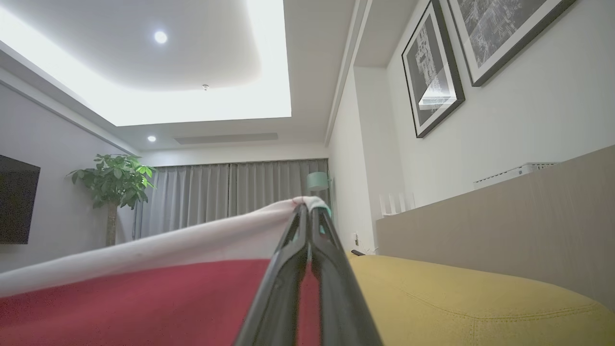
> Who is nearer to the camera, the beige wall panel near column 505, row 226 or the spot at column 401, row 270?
the beige wall panel near column 505, row 226
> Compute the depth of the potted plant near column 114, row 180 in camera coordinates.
approx. 9.0ft
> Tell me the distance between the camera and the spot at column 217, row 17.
approx. 5.7ft
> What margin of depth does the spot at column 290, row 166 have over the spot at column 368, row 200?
approx. 7.0ft
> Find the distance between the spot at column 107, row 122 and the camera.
approx. 9.6ft
